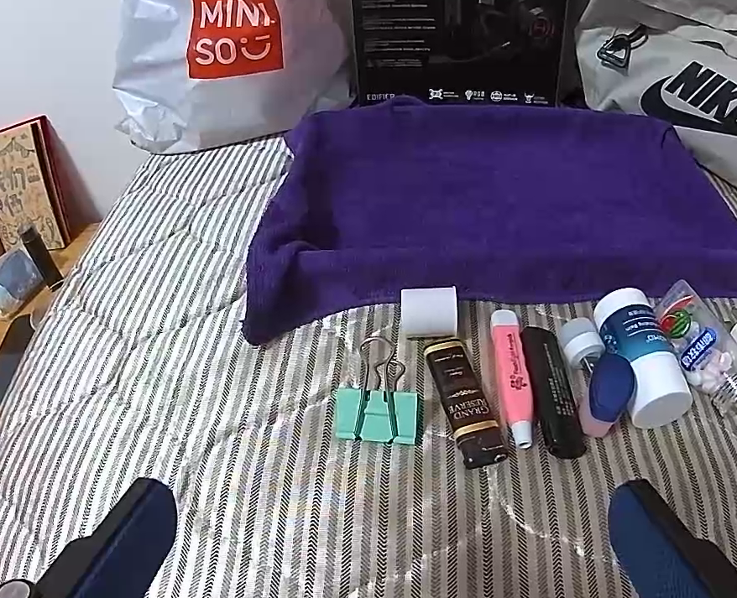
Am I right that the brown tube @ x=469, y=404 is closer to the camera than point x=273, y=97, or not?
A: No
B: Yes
B: Yes
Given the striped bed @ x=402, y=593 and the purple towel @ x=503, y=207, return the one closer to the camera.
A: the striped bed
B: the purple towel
A: the striped bed
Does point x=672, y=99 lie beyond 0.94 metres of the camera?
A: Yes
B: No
B: No
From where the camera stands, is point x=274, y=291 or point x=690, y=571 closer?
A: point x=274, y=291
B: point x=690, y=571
B: point x=690, y=571
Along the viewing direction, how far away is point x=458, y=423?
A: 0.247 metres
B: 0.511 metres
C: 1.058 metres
A: 0.247 metres
